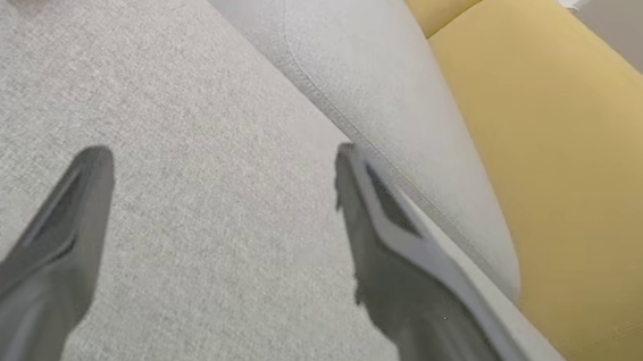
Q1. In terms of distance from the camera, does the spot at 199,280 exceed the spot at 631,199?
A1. nope

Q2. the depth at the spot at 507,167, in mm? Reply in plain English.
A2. Around 1150 mm.

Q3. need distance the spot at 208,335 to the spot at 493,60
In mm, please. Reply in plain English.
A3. My estimate is 1357 mm.

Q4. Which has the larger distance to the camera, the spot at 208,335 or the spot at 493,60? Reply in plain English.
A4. I think the spot at 493,60.

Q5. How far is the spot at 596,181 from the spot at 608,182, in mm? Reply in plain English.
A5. The distance is about 22 mm.

